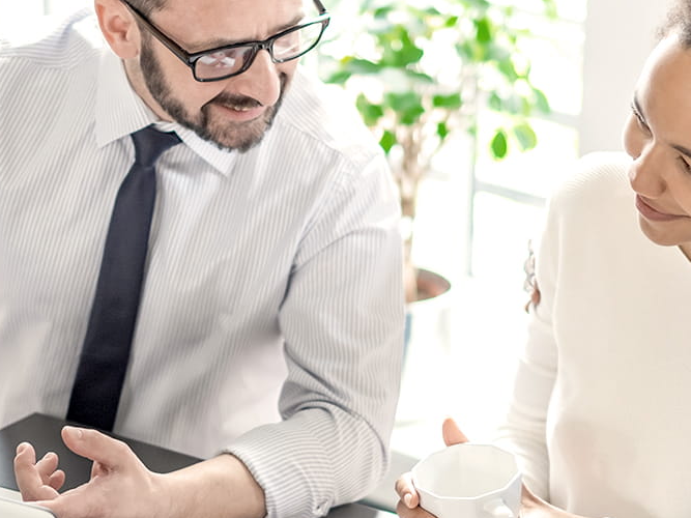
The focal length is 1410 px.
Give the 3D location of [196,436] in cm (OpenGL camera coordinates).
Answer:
(-19, -22, -174)

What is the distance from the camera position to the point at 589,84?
2178mm

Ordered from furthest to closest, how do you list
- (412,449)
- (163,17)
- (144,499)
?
(412,449), (163,17), (144,499)

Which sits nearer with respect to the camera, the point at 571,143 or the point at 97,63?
the point at 97,63

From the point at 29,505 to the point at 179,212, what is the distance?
67 centimetres

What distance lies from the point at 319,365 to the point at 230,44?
1.20 ft

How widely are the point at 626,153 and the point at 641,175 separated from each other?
23 centimetres

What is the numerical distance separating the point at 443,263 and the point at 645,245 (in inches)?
49.8

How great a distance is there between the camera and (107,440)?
1.30 metres

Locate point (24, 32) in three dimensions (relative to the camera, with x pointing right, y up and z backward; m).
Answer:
(-0.40, 0.28, -1.77)

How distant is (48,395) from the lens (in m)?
1.74

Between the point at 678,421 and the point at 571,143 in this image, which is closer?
the point at 678,421

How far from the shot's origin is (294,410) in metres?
1.59

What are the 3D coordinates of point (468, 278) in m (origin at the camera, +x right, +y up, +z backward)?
(0.24, -0.04, -2.73)

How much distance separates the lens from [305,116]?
168cm

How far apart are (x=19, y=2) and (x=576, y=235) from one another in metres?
1.86

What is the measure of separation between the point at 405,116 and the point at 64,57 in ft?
2.52

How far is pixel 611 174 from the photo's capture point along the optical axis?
1.55 metres

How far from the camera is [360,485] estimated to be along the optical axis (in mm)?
1470

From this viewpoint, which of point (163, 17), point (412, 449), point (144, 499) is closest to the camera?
point (144, 499)

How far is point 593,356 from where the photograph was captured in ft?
4.96

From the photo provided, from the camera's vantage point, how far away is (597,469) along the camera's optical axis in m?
1.50

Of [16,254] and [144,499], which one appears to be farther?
[16,254]
